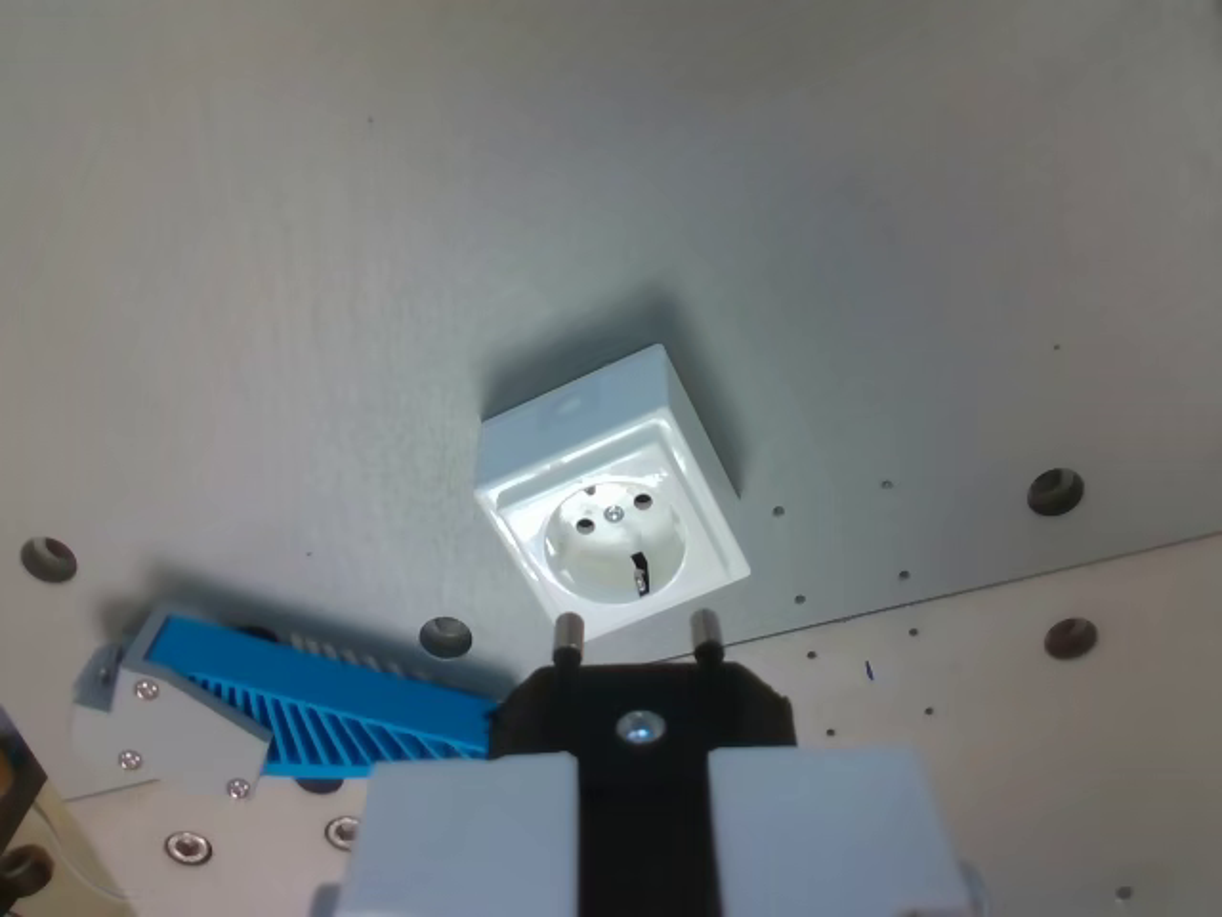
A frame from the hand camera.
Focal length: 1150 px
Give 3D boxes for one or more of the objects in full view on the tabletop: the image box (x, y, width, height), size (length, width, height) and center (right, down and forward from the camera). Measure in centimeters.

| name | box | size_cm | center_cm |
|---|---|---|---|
| white power socket | [475, 346, 275, 292] | [6.2, 6.2, 5.0] | [0.2, 0.8, 34.5] |

